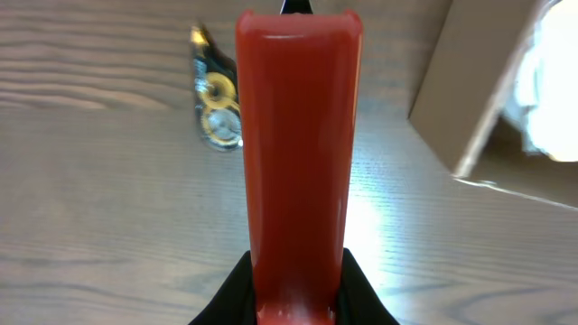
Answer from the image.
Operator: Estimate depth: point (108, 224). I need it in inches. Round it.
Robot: about 13 inches
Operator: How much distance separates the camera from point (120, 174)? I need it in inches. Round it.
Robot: about 11 inches
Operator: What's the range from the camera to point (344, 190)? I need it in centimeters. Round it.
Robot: about 6 centimeters
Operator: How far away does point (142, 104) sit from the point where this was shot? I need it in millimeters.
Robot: about 258 millimeters
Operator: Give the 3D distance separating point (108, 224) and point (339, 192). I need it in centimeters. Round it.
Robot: about 34 centimeters
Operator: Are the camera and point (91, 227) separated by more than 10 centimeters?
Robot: yes
